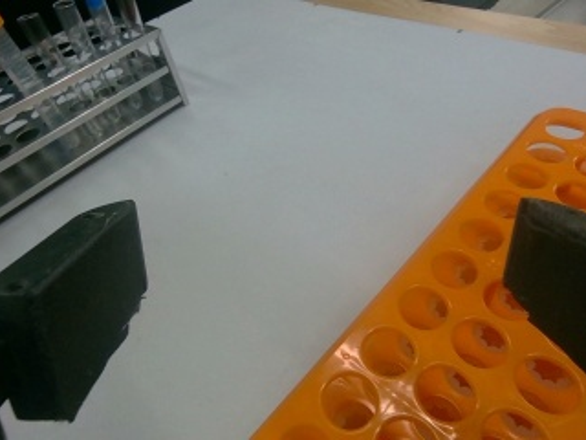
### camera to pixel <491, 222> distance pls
~0.173 m

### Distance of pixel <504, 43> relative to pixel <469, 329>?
~0.331 m

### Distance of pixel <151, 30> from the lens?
~0.334 m

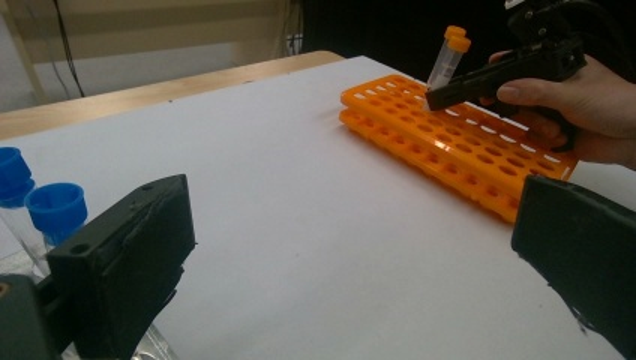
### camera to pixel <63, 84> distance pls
~1.290 m

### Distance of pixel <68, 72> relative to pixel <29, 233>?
~1.528 m

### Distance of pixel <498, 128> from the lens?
~0.366 m

